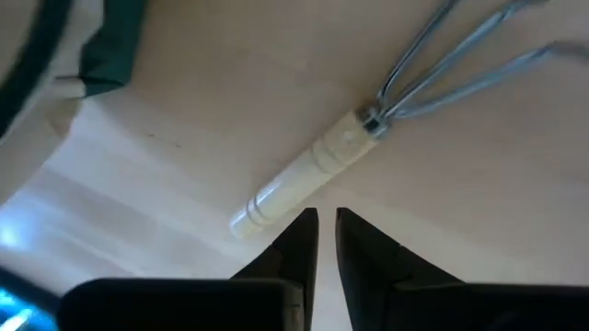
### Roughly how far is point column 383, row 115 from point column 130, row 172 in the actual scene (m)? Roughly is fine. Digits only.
0.16

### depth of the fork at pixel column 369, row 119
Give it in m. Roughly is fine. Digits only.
0.12

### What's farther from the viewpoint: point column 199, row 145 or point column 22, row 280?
point column 22, row 280

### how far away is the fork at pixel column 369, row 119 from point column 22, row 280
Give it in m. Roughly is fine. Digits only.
0.49

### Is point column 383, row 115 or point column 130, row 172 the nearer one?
point column 383, row 115

